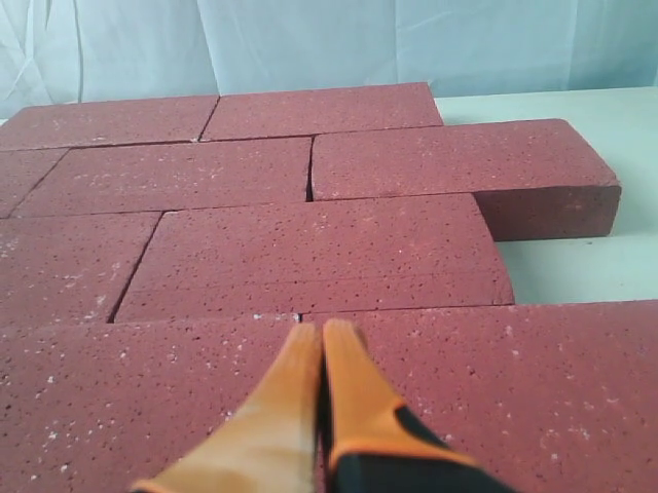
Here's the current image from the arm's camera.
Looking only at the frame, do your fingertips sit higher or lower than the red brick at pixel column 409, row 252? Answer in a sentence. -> The fingertips are lower in the frame.
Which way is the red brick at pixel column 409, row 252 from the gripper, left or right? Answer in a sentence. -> I'd say right.
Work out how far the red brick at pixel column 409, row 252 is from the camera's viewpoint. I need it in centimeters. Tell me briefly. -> Roughly 33.2 cm.
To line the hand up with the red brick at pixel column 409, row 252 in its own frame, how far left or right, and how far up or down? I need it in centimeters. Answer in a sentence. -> It's 5.7 cm to the right and 6.1 cm down.
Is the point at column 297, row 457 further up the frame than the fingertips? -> No.
